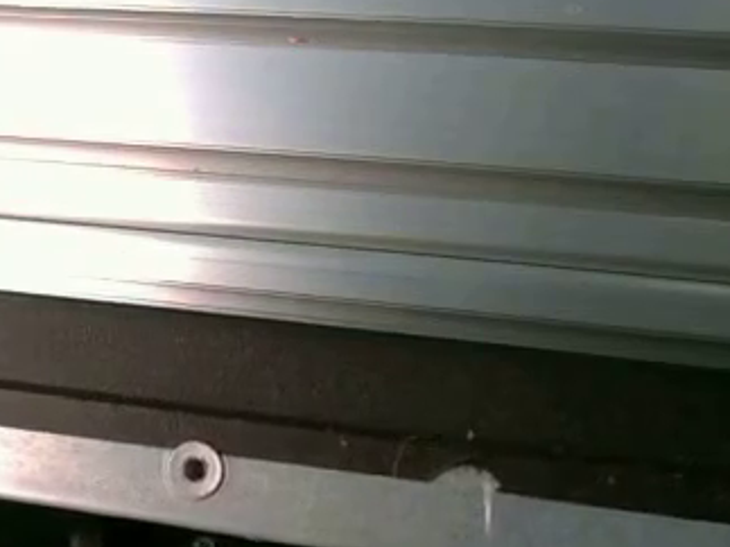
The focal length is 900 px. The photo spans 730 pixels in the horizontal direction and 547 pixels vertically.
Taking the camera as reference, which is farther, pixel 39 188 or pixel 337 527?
pixel 39 188

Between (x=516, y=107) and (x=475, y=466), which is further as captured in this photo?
(x=516, y=107)

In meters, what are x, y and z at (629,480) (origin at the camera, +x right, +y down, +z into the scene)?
(0.021, 0.016, 0.069)

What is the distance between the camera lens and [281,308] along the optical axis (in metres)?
0.249

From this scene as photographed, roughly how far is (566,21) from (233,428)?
0.646 feet

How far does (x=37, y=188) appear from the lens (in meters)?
0.267

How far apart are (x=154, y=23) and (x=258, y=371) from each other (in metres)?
0.211

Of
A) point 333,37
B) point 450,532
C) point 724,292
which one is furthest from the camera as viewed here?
point 333,37

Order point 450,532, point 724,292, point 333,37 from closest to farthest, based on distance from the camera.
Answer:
point 450,532, point 724,292, point 333,37

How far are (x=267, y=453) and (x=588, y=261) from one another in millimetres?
175

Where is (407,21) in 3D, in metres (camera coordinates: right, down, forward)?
(0.012, -0.068, 0.251)

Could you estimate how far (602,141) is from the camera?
0.237 m

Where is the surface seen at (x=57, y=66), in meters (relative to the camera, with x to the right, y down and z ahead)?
(-0.090, -0.060, 0.270)

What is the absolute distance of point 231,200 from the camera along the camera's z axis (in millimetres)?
255

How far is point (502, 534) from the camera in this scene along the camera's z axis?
70 mm

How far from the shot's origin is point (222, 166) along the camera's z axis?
0.257m

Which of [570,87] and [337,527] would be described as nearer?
[337,527]

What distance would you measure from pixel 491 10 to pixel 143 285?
122mm

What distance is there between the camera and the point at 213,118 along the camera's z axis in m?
0.258

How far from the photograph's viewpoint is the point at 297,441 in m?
0.074

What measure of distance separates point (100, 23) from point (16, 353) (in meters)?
0.208

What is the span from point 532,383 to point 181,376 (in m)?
0.030

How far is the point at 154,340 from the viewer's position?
0.261 ft
